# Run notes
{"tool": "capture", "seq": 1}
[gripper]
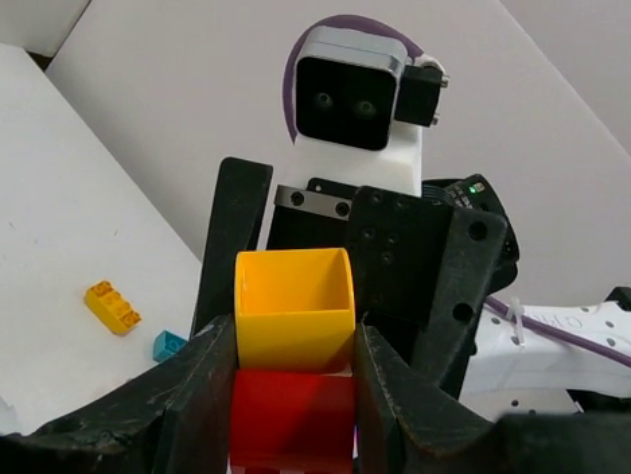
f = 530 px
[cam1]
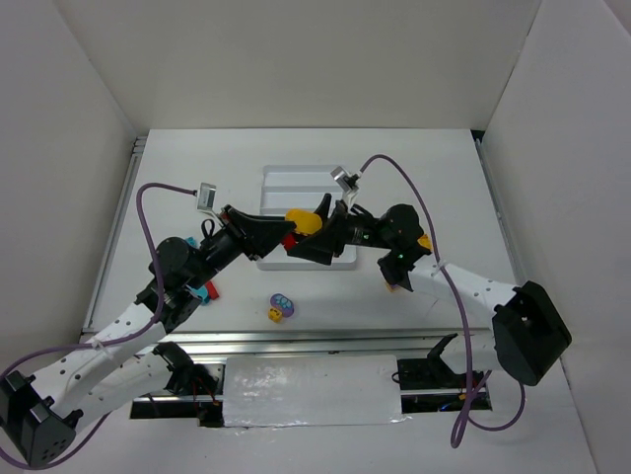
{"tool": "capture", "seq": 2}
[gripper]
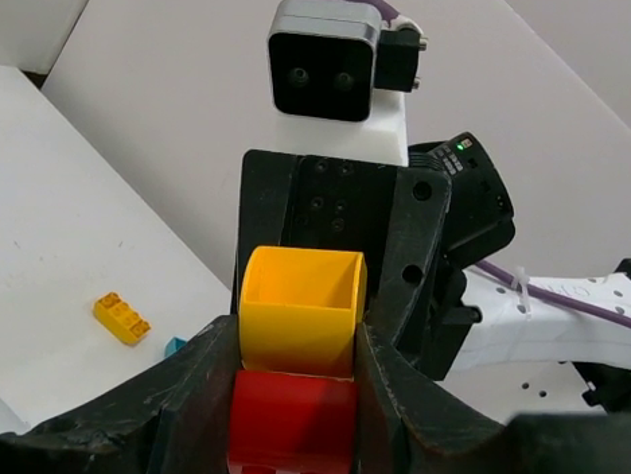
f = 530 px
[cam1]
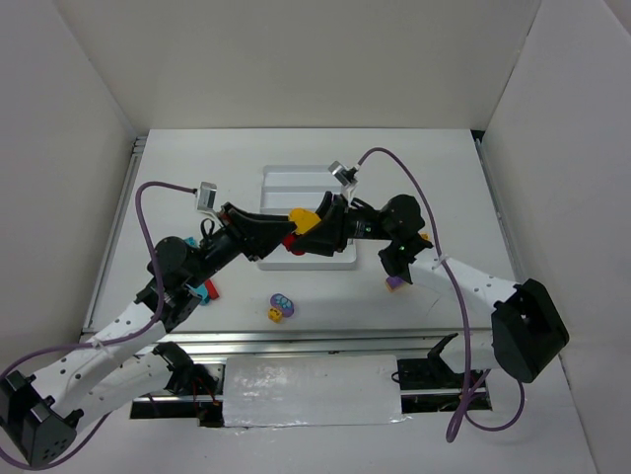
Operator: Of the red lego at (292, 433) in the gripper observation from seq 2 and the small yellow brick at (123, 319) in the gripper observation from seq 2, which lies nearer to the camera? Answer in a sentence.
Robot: In the depth comparison of the red lego at (292, 433) in the gripper observation from seq 2 and the small yellow brick at (123, 319) in the gripper observation from seq 2, the closer one is the red lego.
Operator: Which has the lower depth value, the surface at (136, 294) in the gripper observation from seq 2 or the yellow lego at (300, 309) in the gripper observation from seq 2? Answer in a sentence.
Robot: Between the surface at (136, 294) in the gripper observation from seq 2 and the yellow lego at (300, 309) in the gripper observation from seq 2, the one closer to the camera is the yellow lego at (300, 309) in the gripper observation from seq 2.
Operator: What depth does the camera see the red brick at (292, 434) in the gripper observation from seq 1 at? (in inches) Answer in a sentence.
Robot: The distance between the camera and the red brick at (292, 434) in the gripper observation from seq 1 comes out to 5.1 in.
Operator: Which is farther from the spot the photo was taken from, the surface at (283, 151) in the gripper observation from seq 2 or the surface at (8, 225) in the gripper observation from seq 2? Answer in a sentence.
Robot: Between the surface at (283, 151) in the gripper observation from seq 2 and the surface at (8, 225) in the gripper observation from seq 2, the one lying at greater depth is the surface at (8, 225) in the gripper observation from seq 2.
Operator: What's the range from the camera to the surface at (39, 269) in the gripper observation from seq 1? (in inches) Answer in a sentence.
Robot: By my estimate, the surface at (39, 269) in the gripper observation from seq 1 is 22.3 in from the camera.
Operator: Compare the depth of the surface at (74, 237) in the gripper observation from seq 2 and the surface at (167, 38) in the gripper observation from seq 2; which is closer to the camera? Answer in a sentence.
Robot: Of the surface at (74, 237) in the gripper observation from seq 2 and the surface at (167, 38) in the gripper observation from seq 2, the one in front from the camera's view is the surface at (74, 237) in the gripper observation from seq 2.
